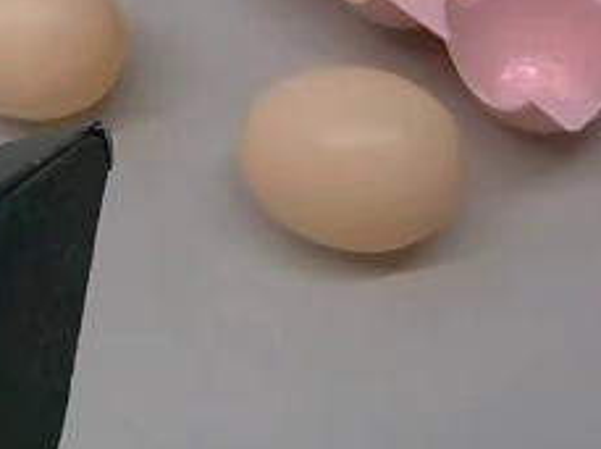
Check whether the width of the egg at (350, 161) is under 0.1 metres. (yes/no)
Yes
